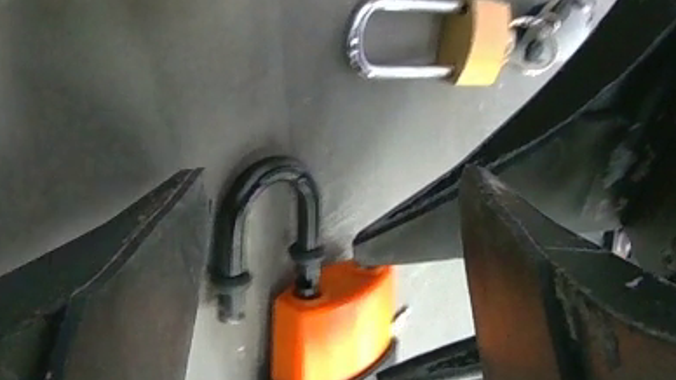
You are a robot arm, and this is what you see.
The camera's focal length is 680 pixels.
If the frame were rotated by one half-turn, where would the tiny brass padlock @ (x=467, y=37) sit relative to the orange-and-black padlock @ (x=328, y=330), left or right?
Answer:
left
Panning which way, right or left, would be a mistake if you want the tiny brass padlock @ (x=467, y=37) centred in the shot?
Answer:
left
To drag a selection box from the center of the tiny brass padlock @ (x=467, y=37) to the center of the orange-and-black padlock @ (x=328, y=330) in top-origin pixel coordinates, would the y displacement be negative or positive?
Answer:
positive
